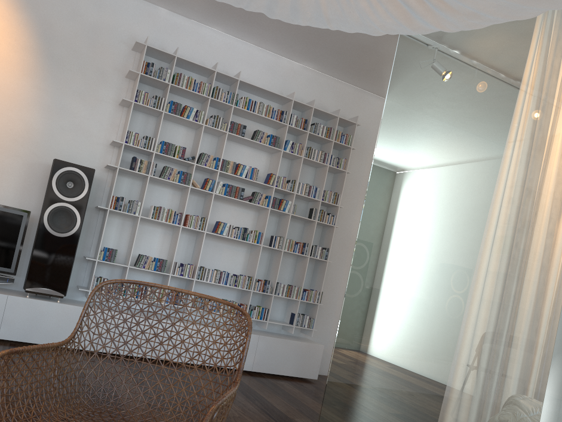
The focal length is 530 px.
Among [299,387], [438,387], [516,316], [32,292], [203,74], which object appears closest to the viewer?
[516,316]

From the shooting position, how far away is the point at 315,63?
4.88 metres

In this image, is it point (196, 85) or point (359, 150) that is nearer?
point (196, 85)

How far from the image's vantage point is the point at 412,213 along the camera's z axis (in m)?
2.25

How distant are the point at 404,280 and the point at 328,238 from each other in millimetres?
2699

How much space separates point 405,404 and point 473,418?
34cm

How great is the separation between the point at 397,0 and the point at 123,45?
143 inches

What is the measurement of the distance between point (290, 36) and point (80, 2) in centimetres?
165

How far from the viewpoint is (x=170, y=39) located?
176 inches

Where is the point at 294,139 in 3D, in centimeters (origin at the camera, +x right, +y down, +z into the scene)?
(12, -65, 493)

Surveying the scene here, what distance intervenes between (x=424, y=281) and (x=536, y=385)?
24.7 inches

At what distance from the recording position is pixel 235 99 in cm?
446

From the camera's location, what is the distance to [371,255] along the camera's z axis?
2442 millimetres

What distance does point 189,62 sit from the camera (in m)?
4.33

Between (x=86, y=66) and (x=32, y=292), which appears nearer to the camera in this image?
(x=32, y=292)

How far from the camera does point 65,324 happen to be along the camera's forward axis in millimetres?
3735

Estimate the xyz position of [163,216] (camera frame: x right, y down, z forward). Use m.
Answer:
(-0.94, 0.04, 4.20)

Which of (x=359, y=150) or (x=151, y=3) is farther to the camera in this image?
(x=359, y=150)

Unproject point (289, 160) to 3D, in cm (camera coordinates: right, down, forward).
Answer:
(8, -46, 491)

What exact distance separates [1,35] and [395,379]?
368 centimetres

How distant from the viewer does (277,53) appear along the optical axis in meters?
4.85

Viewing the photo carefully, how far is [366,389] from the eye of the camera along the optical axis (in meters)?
2.22

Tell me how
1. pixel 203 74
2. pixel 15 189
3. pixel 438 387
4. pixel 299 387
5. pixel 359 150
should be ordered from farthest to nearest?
pixel 359 150 > pixel 203 74 > pixel 299 387 > pixel 15 189 > pixel 438 387
